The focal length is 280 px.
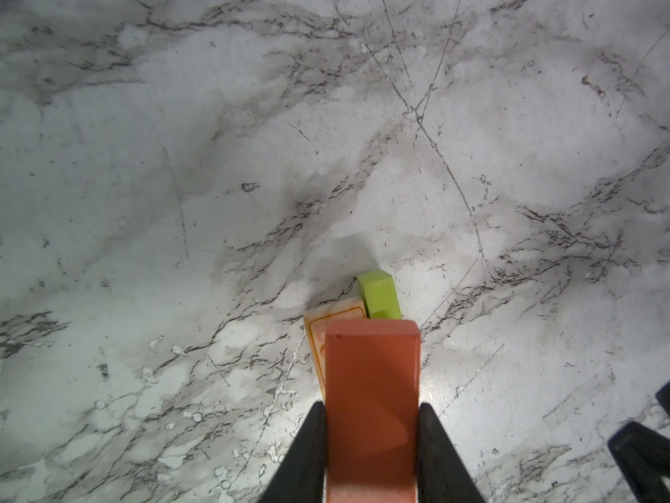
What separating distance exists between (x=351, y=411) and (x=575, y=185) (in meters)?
0.185

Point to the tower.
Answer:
[338,315]

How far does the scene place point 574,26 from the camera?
15.6cm

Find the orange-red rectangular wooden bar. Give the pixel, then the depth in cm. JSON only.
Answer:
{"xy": [371, 405], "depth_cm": 8.5}

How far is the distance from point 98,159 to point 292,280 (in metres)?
0.109

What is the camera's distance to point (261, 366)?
162 millimetres

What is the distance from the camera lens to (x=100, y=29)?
153mm

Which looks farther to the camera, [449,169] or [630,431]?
[449,169]

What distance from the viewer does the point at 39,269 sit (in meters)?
0.158

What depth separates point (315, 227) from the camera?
15.9cm

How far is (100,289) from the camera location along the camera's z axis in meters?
0.159

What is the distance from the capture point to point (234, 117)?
6.13 inches

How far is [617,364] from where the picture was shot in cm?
16.7

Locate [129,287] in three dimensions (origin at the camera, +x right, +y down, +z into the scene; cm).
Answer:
(-10.4, 1.8, 15.9)

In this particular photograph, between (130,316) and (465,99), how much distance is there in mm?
214

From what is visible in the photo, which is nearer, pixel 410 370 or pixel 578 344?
pixel 410 370

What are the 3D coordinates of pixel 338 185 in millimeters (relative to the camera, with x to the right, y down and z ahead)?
(3, -34, 158)

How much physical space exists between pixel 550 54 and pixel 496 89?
0.041 metres
